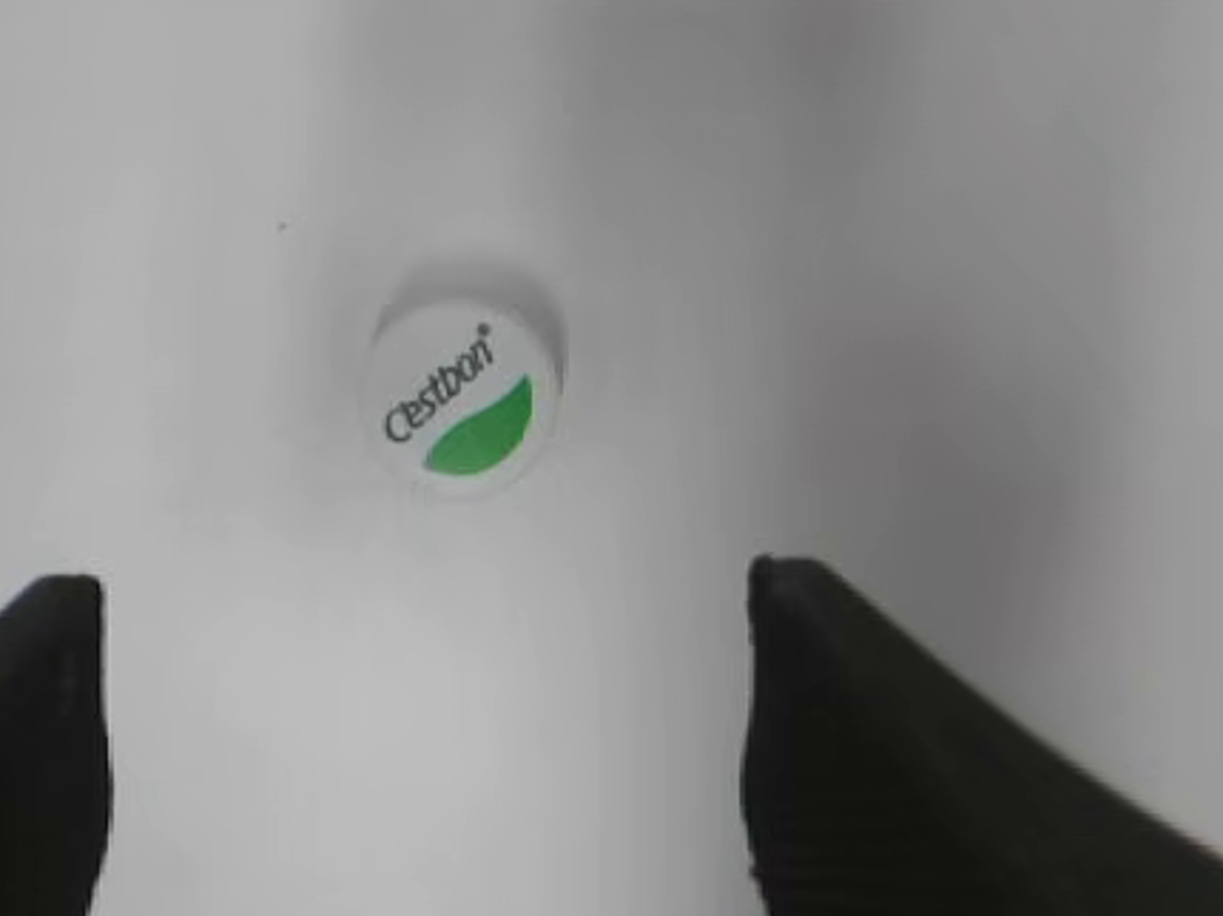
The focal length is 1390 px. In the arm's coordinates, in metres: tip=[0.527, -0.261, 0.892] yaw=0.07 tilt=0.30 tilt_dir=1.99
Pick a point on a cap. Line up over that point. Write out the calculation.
Cap: at (470, 396)
Going straight down, the gripper lands at: (475, 476)
Error right in the image ≈ -0.001 m
Error up in the image ≈ 0.012 m
Image right, in the arm's axes = (cos(yaw), sin(yaw)) = (cos(0.07), sin(0.07)) = (0.998, 0.070)
Image up, in the arm's axes = (-sin(yaw), cos(yaw)) = (-0.070, 0.998)
Move = error right · image right + error up · image up = -0.001 · (0.998, 0.070) + 0.012 · (-0.070, 0.998) = (-0.002, 0.012) m
Goal = tip + move = (0.527, -0.261) + (-0.002, 0.012) = (0.525, -0.249) m
Distance to move = √((-0.002)² + 0.012²) = 0.012 m
Already lined up (within 0.02 m)? 0.012 < 0.02, so yes
